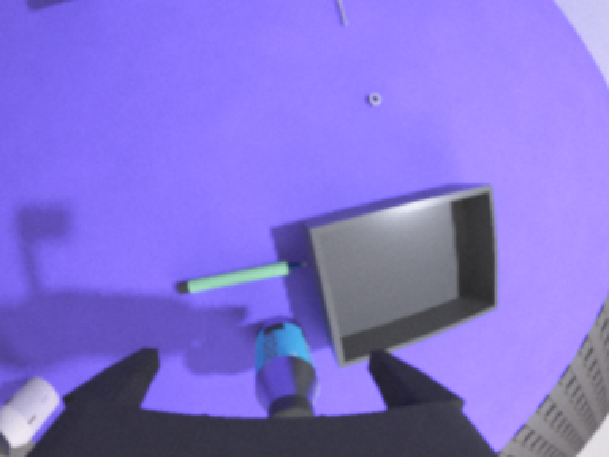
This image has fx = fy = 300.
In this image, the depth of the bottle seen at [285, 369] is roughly 0.178m.
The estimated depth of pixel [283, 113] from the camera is 0.239m.
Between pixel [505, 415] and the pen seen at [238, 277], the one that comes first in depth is the pen seen at [238, 277].
